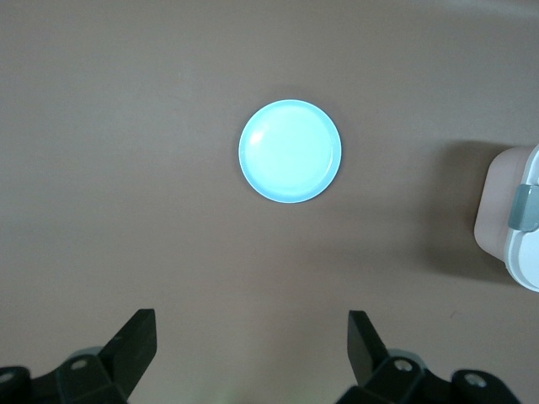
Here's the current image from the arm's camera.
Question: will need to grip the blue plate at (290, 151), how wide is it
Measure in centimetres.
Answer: about 18.7 cm

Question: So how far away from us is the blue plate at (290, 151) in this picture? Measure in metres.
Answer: about 0.603 m

